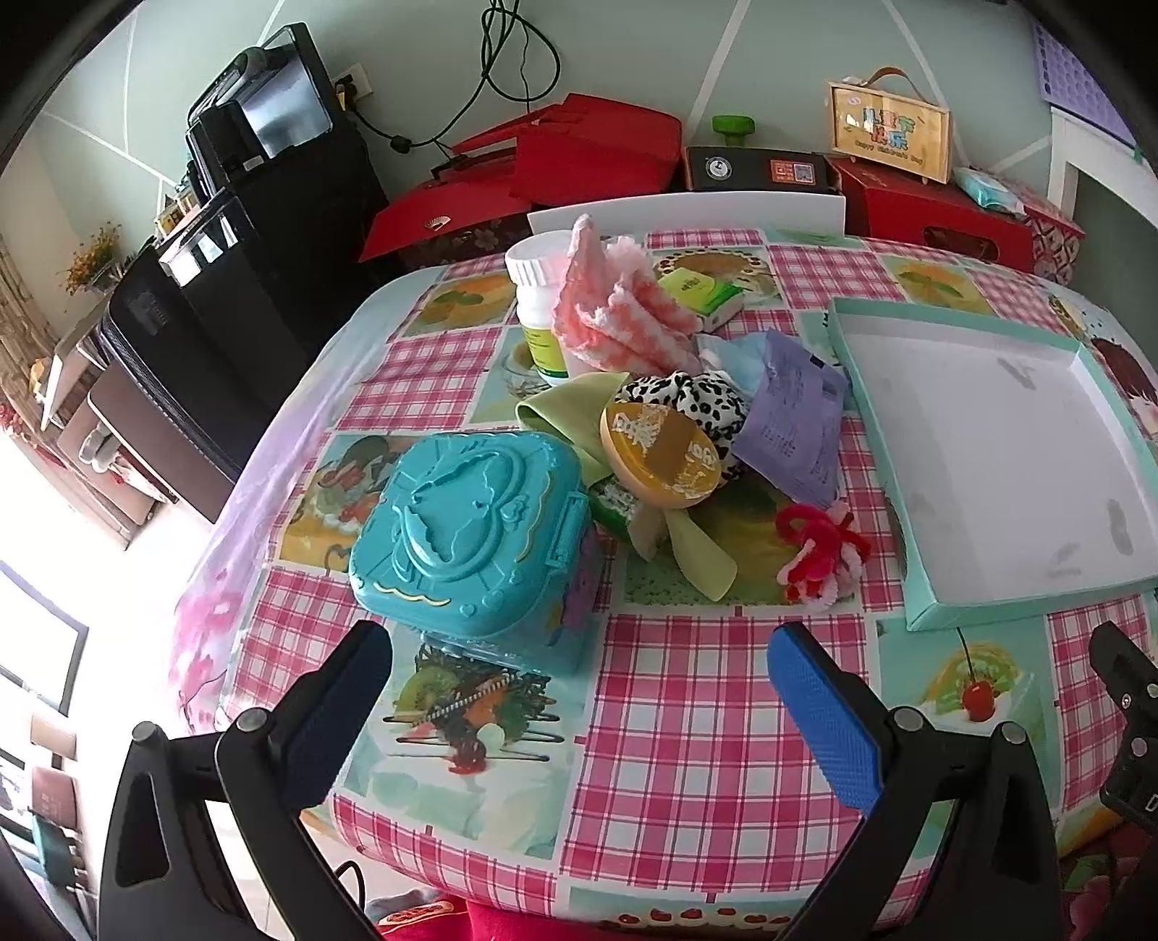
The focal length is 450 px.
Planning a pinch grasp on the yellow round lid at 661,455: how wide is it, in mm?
51 millimetres
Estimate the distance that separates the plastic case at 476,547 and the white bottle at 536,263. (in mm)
170 millimetres
